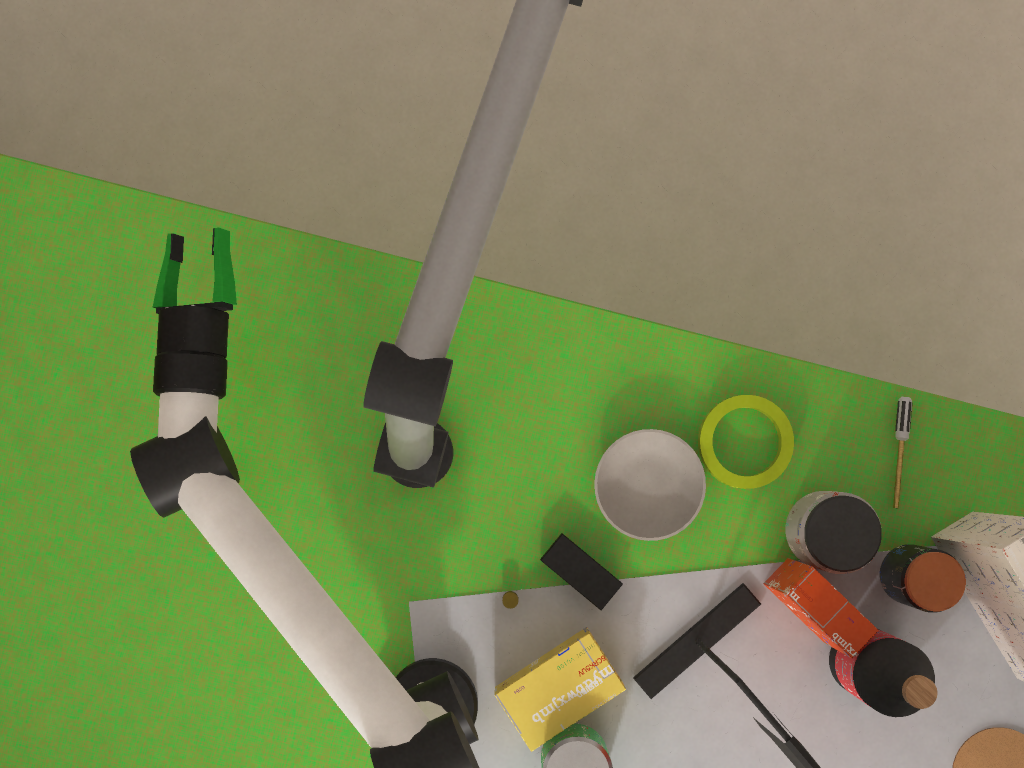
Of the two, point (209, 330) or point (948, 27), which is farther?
point (948, 27)

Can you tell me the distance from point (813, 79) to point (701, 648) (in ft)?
3.498

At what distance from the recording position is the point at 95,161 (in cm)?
275.9

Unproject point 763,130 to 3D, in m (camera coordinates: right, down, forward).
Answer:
(0.364, -0.367, 2.759)

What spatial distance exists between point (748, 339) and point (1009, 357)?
0.377 metres

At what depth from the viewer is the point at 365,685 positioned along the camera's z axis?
1778 millimetres

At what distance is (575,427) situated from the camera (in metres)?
2.111

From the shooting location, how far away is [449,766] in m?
1.738

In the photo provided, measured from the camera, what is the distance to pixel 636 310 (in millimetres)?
2748

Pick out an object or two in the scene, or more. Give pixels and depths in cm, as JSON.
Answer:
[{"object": "bottle", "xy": [887, 675], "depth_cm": 186.9}, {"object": "jar", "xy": [922, 578], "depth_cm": 196.0}]

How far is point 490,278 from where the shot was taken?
9.024 feet

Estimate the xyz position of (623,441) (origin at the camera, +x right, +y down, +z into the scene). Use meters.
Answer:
(0.122, 0.063, 2.084)

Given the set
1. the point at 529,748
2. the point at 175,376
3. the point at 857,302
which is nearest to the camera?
the point at 175,376

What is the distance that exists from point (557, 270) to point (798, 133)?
0.402m

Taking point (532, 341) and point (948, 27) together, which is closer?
point (532, 341)

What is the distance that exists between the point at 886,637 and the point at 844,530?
0.384 feet

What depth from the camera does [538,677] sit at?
2022 mm

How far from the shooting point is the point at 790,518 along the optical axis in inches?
81.61
